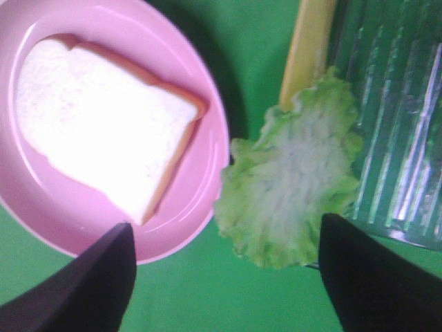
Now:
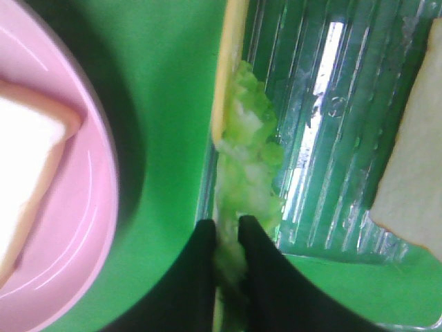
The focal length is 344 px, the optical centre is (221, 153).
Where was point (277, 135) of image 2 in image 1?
[359, 127]
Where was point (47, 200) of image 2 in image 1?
[179, 165]
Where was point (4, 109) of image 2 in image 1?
[161, 98]
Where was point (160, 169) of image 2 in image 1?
hidden
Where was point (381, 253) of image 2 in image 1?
out of view
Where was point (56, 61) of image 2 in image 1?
[195, 66]
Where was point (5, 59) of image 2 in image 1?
[164, 66]
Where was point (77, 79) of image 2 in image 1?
[207, 76]
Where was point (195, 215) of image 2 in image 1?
hidden
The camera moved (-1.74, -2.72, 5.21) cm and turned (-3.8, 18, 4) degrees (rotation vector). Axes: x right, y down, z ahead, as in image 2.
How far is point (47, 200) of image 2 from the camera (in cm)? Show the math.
Match in image 1: (179, 165)
Lens distortion: small
Without the rotation = (179, 165) rotated by (3.8, -18, -4) degrees = (61, 149)
Disparity in y = 149 - 200 = -51 px
Pixels from centre = 149 - 153 = -4 px
Depth = (focal length * move down - pixels from centre * move ahead) / disparity = (344 * (-2.72) - (-4) * 5.21) / (-51) = (-935.68 - (-20.84)) / (-51) = -914.84 / (-51) = 17.9 cm
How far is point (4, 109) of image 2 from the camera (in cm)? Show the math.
Match in image 1: (161, 98)
Lens distortion: small
Without the rotation = (161, 98) rotated by (3.8, -18, -4) degrees = (32, 75)
Disparity in y = 75 - 109 = -34 px
Pixels from centre = 75 - 153 = -78 px
Depth = (focal length * move down - pixels from centre * move ahead) / disparity = (344 * (-2.72) - (-78) * 5.21) / (-34) = (-935.68 - (-406.38)) / (-34) = -529.3 / (-34) = 15.6 cm
